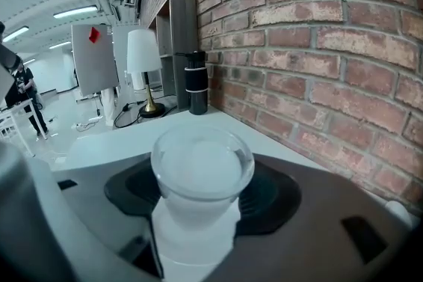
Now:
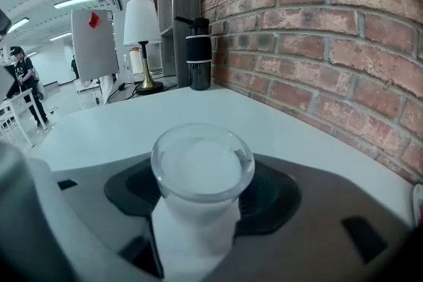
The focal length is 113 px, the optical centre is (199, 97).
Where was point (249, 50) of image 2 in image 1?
[241, 82]
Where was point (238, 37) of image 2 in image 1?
[231, 69]
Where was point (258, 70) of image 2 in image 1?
[248, 101]
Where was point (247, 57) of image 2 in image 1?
[239, 88]
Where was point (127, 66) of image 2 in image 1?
[128, 82]
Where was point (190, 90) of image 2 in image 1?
[189, 115]
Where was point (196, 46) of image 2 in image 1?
[194, 78]
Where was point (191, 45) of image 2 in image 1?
[190, 76]
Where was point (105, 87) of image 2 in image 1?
[105, 99]
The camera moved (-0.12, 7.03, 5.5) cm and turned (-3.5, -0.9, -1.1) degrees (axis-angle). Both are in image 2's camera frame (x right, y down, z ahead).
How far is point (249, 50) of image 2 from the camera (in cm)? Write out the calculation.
In image 1: (241, 82)
Lens distortion: too large to triangulate
Depth by eye ≈ 30.6 cm
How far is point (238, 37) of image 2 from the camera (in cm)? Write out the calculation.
In image 1: (231, 69)
Lens distortion: too large to triangulate
Depth by eye ≈ 32.8 cm
